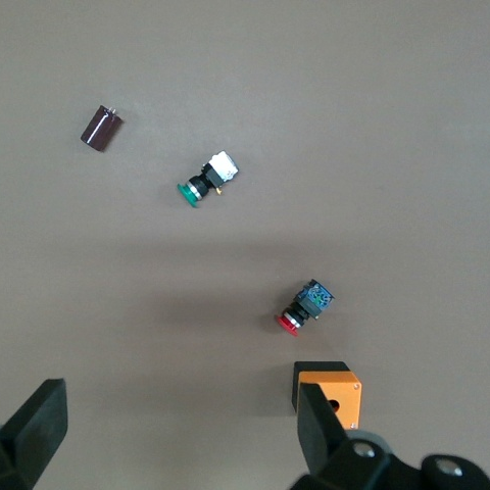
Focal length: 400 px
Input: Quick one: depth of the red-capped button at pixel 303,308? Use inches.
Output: 21.4 in.
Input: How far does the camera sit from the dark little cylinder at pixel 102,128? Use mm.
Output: 495 mm.
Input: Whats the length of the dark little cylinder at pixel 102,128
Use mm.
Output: 52 mm.
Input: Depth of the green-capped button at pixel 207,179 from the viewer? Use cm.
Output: 50.8 cm.
